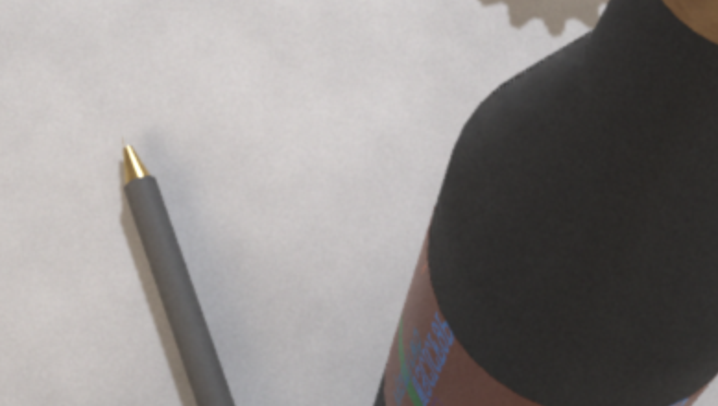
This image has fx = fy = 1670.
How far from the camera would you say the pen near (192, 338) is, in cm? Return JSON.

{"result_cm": 40.3}

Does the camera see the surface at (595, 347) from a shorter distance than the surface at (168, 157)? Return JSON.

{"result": true}

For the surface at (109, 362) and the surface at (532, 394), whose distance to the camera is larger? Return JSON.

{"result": "surface at (109, 362)"}

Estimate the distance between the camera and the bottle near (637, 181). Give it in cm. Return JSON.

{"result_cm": 24.2}

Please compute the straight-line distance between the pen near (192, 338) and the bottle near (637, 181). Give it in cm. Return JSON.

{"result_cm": 18.4}

